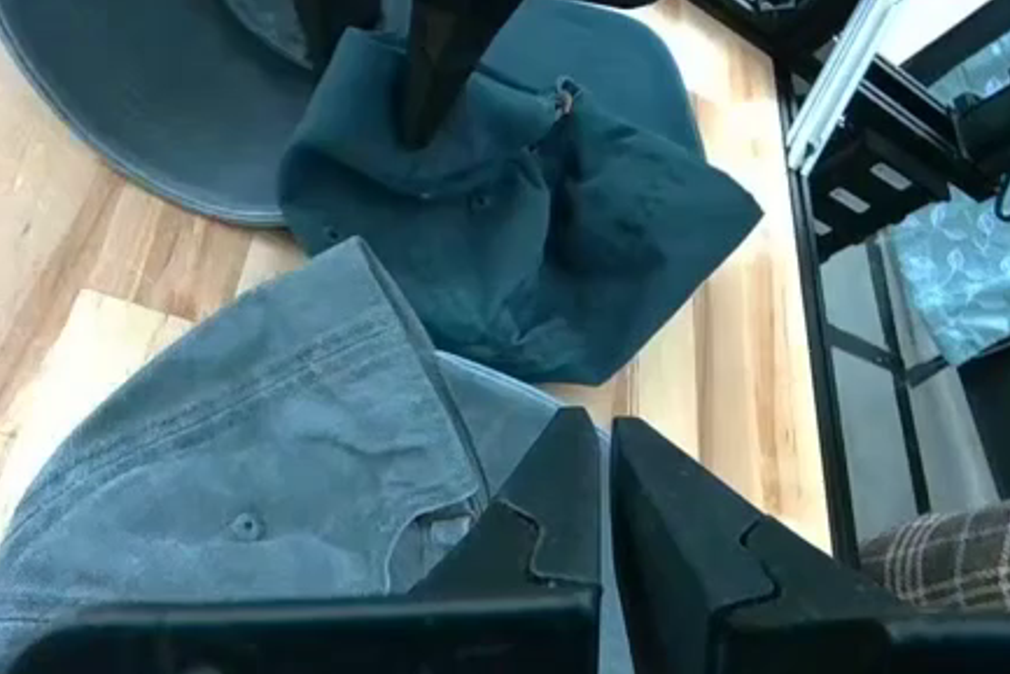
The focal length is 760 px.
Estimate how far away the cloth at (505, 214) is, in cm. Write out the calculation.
Physical span ≈ 15.8 cm
Opposite edges: (311, 105), (675, 309)
Apparent span = √((675 - 311)² + (309 - 105)²) = 417 px
Depth = focal length × physical span / apparent span = 760 × 15.8 / 417 = 28.8 cm
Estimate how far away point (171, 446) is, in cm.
22.7
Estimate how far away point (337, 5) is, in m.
0.25
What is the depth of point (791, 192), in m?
0.52
